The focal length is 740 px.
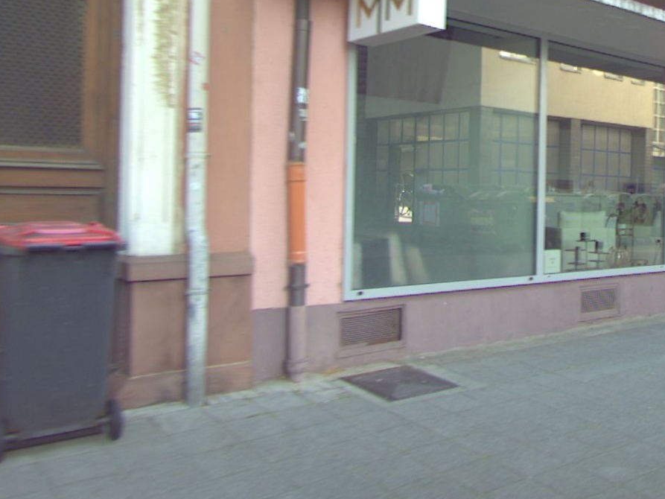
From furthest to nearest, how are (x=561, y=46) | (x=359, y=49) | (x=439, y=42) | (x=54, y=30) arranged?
1. (x=561, y=46)
2. (x=439, y=42)
3. (x=359, y=49)
4. (x=54, y=30)

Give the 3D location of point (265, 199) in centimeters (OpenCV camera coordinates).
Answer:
(-42, -32, 499)

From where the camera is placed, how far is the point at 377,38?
204 inches

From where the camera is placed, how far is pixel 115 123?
15.3ft

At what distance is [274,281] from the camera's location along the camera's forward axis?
5058 mm

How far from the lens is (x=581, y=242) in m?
7.51

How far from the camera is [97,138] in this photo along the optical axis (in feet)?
15.2

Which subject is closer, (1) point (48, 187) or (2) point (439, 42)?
(1) point (48, 187)

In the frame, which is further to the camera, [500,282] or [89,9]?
[500,282]

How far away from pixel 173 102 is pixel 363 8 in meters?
1.52

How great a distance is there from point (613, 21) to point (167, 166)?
3.82 m

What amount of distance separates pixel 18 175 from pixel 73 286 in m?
0.96

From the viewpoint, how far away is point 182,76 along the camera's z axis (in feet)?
15.2

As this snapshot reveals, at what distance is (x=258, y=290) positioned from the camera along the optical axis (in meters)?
4.98

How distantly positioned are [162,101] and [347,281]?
1722mm

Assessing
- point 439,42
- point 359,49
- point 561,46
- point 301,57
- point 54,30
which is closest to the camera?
point 54,30

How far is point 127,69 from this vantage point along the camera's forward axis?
460 centimetres

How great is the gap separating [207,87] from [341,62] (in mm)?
1031

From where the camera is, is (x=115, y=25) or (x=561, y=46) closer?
(x=115, y=25)

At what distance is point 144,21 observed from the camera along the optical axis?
448 cm

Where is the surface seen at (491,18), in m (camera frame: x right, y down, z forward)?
(1.30, -1.83, 5.88)

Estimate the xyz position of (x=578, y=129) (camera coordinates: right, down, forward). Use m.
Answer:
(4.06, -1.90, 11.69)

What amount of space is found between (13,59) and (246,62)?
51.0 inches
